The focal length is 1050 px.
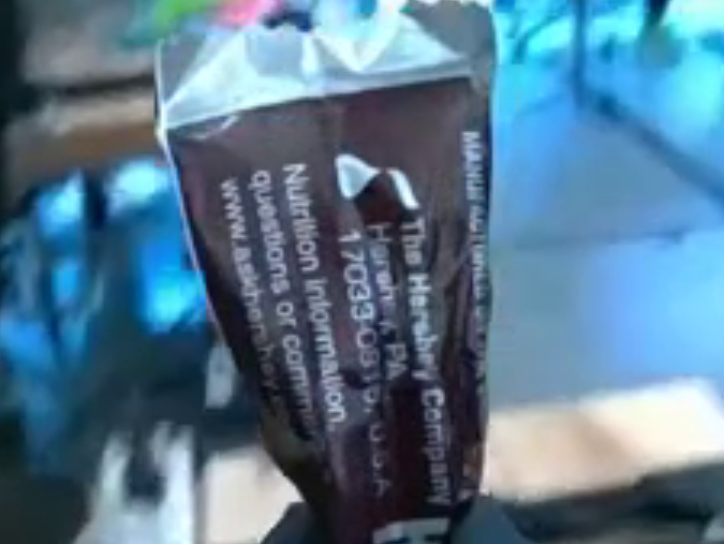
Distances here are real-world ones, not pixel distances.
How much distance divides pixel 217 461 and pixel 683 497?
27.5 centimetres

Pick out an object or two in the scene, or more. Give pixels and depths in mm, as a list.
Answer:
- dark brown-red candy bar (349,230): 89 mm

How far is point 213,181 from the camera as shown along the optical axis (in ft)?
0.293

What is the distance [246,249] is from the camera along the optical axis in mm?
88

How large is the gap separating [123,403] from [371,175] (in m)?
0.582

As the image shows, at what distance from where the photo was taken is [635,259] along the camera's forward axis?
288.5cm

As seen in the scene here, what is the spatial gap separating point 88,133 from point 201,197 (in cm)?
138.1

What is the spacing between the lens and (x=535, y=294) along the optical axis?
9.023 feet

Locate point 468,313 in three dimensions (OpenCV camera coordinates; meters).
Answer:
(0.009, 0.004, 0.092)

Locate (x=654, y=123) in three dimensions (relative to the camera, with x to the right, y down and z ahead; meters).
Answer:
(1.054, -0.526, 3.925)

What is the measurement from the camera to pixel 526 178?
355.6 centimetres

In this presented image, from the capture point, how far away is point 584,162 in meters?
3.635

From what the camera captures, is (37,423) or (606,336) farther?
(606,336)

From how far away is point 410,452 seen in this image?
0.090 meters

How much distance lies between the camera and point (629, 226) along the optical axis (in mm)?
3087

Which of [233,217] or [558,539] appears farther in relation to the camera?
[558,539]

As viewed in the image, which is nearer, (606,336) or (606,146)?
(606,336)

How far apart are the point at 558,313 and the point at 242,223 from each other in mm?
2583
